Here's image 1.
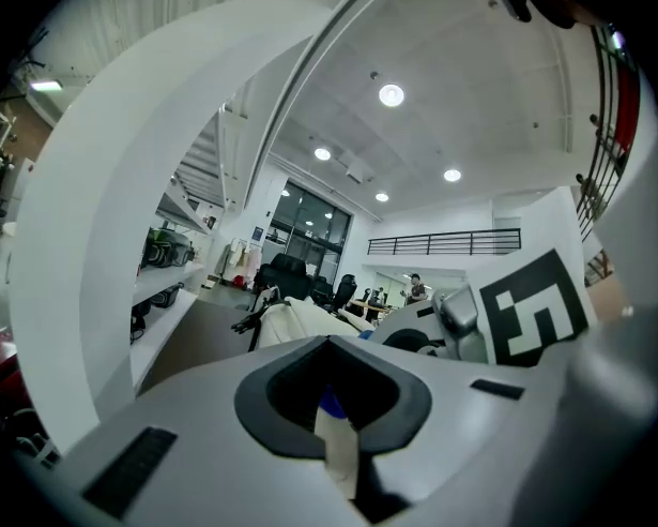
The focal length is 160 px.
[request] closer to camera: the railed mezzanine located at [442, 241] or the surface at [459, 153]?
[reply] surface at [459, 153]
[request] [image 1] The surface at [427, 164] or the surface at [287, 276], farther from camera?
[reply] surface at [427, 164]
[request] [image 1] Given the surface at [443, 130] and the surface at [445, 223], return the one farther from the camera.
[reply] surface at [445, 223]
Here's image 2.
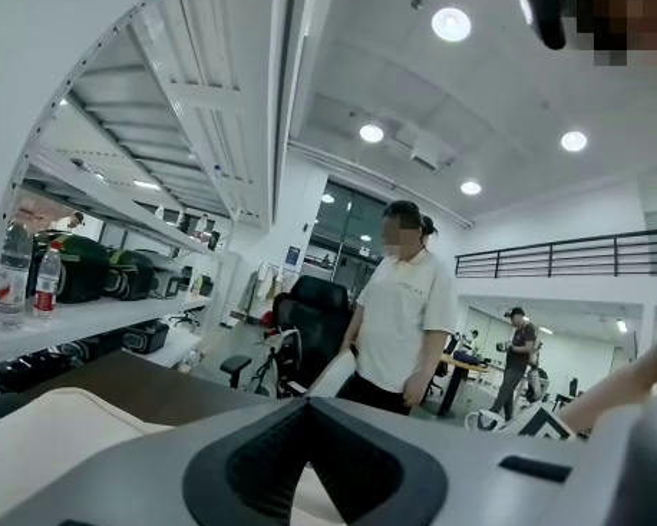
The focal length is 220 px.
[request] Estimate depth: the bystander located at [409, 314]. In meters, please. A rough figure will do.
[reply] 0.9
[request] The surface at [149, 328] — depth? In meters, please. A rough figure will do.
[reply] 1.1
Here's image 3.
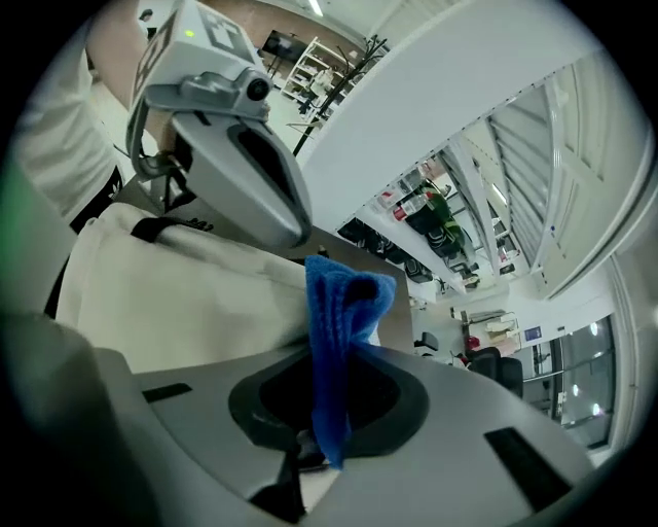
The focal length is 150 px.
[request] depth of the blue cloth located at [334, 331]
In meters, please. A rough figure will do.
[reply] 0.1
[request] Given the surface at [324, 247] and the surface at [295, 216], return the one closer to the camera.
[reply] surface at [295, 216]
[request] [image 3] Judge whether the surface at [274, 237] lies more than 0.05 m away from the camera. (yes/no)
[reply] yes
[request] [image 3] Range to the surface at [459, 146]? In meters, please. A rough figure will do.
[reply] 0.3
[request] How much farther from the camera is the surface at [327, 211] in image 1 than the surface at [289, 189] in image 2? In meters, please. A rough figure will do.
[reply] 1.2
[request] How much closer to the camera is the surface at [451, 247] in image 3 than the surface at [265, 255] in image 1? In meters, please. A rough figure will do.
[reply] 4.6
